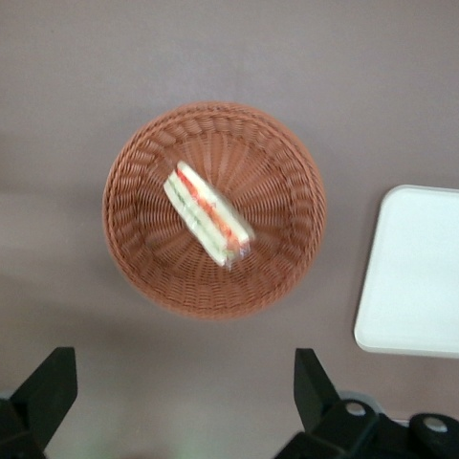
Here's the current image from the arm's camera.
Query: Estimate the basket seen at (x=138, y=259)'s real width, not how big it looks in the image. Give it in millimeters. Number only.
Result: 293
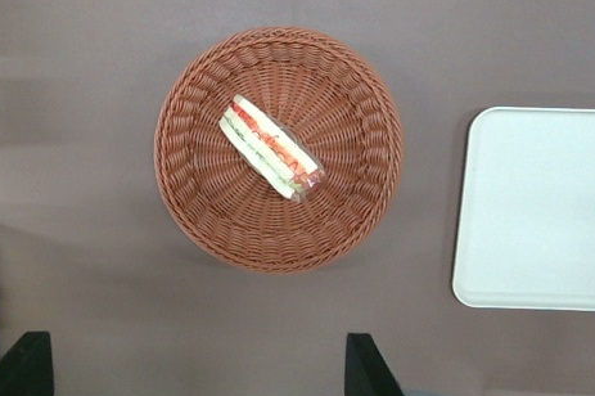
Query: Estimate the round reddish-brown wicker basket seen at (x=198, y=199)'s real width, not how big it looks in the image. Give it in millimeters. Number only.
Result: 292
